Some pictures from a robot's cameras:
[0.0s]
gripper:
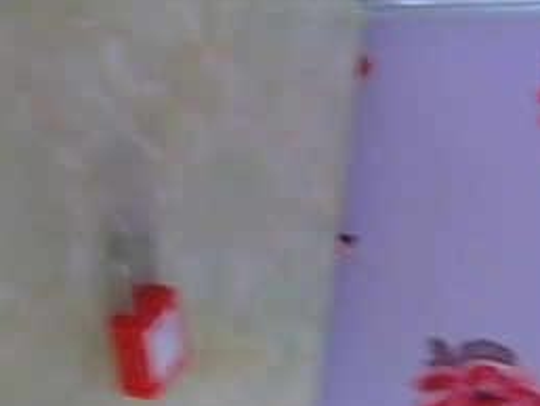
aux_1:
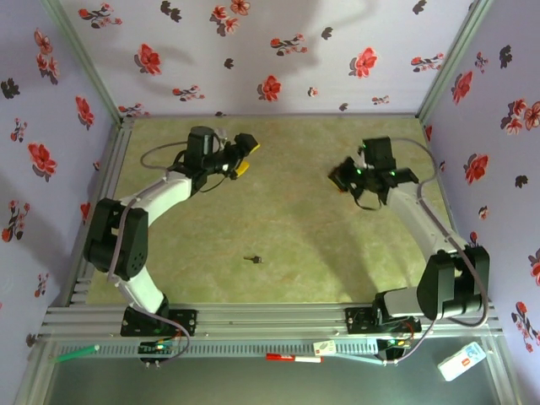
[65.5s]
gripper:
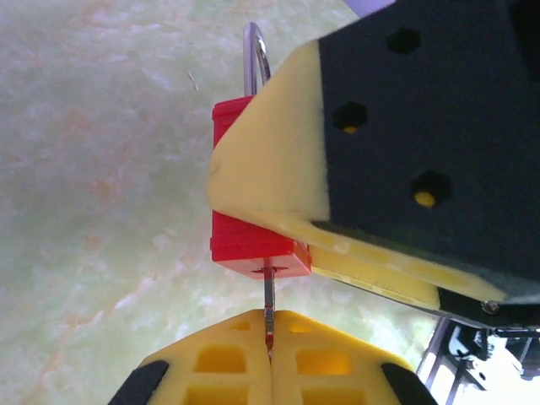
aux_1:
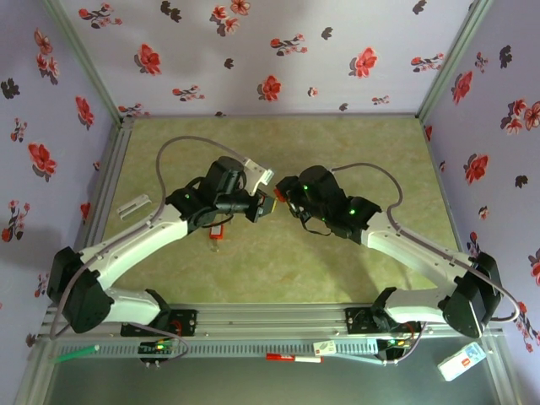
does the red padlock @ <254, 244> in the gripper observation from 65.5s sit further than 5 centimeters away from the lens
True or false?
True

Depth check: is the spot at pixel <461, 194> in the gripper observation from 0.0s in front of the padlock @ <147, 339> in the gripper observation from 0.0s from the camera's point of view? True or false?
False

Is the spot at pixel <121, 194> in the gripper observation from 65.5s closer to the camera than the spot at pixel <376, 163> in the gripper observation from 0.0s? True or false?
True

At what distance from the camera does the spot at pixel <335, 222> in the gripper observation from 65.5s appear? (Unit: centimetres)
5.0 centimeters

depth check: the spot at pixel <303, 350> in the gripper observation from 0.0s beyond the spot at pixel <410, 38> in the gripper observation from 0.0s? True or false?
False

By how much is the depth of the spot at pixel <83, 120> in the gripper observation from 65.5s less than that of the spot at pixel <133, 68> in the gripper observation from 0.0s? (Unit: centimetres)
9.0 centimeters

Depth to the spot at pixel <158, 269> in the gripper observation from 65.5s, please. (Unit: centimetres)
28.9 centimeters

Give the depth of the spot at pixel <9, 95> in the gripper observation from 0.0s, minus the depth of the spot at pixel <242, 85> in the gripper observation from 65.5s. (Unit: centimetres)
-9.1 centimeters

